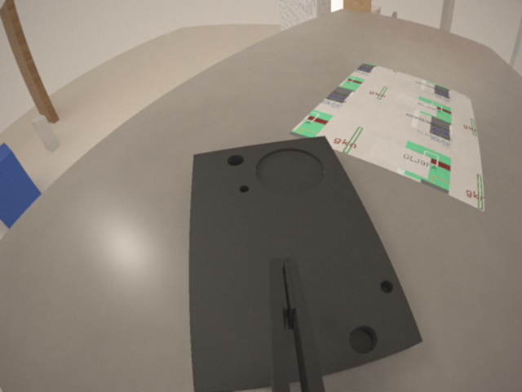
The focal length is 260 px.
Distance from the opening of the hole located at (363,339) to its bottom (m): 0.011
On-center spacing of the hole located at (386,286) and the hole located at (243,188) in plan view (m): 0.116
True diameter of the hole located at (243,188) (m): 0.007
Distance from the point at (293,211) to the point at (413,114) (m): 0.240
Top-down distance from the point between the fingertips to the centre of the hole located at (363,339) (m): 0.052
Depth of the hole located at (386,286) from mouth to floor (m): 0.009
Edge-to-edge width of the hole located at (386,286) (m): 0.008
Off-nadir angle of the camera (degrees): 43
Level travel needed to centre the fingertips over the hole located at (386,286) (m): 0.060
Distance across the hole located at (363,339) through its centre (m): 0.015
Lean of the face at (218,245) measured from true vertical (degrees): 90
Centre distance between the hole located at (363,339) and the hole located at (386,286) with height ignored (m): 0.034
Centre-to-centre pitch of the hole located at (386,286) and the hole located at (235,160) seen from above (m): 0.147
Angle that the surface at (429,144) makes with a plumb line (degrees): 90
